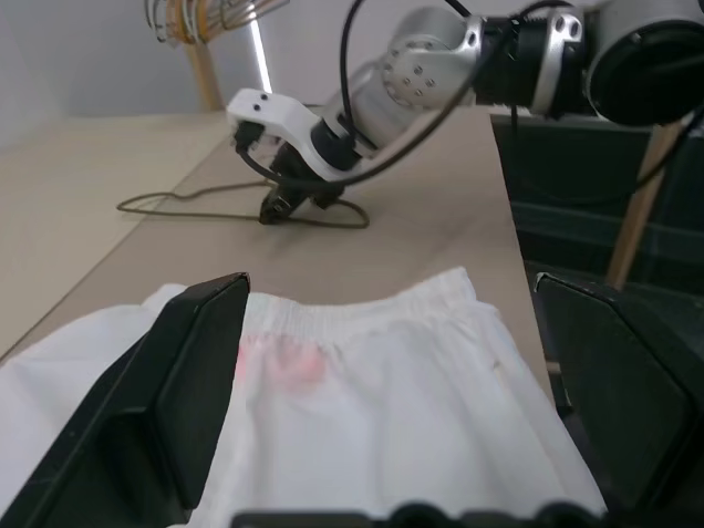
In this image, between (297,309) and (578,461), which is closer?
(578,461)

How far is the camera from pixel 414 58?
294 mm

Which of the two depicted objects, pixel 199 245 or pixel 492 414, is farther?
pixel 199 245

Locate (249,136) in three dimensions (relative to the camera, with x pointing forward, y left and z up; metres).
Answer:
(0.350, 0.082, 0.102)

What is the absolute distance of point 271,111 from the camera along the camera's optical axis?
34.8 centimetres

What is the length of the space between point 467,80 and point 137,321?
278 mm

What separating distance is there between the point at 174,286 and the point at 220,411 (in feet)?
0.87

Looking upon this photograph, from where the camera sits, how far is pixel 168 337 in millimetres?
70

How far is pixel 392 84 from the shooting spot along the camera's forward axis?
0.31 meters

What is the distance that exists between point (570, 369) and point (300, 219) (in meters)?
0.35

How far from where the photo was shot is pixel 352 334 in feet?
0.92

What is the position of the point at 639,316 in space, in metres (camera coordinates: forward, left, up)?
(0.075, -0.050, -0.009)

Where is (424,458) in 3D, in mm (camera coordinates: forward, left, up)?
(202, -34, -91)

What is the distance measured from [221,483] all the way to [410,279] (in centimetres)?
19.2

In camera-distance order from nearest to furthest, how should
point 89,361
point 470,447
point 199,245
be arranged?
1. point 470,447
2. point 89,361
3. point 199,245

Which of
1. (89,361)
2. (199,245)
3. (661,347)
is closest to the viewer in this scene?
(661,347)

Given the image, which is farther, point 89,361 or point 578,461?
point 89,361

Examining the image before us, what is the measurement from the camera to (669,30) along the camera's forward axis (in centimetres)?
23.0

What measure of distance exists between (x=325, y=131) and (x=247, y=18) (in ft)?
1.66

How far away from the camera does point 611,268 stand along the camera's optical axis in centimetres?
82.9

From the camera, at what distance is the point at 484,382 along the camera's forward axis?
0.784ft

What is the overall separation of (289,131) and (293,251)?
0.10m

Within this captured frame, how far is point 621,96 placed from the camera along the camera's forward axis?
25.6cm
